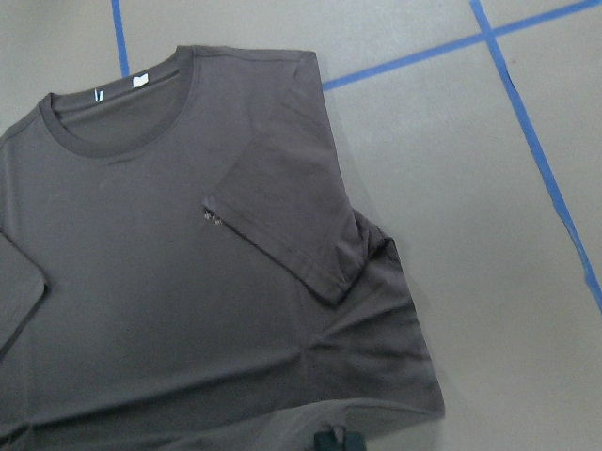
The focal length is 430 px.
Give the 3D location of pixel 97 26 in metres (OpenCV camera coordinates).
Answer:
(-0.253, -0.244, 0.535)

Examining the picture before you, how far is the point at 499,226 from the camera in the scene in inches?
15.66

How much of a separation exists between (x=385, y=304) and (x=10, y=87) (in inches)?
20.39

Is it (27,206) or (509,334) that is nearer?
(509,334)

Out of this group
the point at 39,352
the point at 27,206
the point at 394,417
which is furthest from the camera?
the point at 27,206

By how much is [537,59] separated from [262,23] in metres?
0.293

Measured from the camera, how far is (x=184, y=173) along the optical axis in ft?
1.526

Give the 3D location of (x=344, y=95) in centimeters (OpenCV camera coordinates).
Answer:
(4.5, -13.6, 45.7)

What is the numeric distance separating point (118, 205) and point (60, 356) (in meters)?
0.163

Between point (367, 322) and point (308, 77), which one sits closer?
point (367, 322)

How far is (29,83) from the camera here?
0.532 metres

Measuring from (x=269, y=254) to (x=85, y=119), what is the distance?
10.94 inches

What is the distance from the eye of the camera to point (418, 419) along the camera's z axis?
1.216 feet

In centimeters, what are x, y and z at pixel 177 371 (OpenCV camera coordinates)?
(-11.8, 14.0, 41.2)

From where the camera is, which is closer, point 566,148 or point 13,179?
point 566,148

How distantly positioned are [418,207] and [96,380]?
1.162ft

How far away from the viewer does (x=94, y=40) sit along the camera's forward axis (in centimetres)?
53.0

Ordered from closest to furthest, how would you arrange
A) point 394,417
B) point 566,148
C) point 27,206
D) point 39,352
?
point 394,417 < point 566,148 < point 39,352 < point 27,206

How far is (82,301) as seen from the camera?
44.9 cm

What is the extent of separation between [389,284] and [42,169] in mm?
408

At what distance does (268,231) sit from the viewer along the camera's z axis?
1.419ft

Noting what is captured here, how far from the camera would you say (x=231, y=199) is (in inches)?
17.61

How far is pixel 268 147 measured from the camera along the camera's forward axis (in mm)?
453
